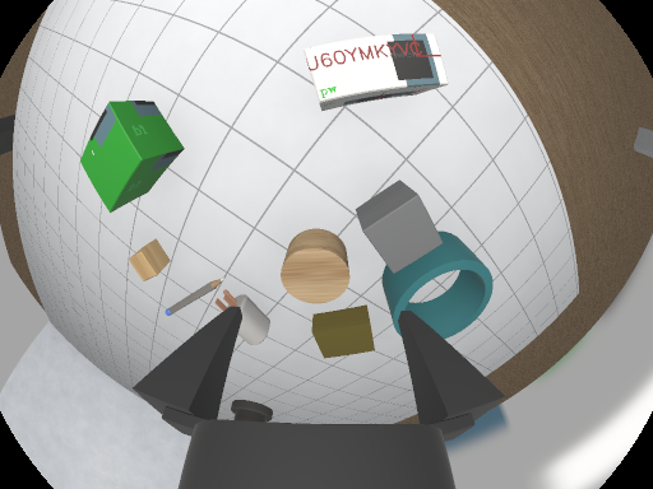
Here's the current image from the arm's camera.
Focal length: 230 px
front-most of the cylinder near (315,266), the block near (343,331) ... the cylinder
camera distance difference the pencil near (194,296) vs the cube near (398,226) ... 3 inches
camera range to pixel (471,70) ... 5 inches
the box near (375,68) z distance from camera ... 3 inches
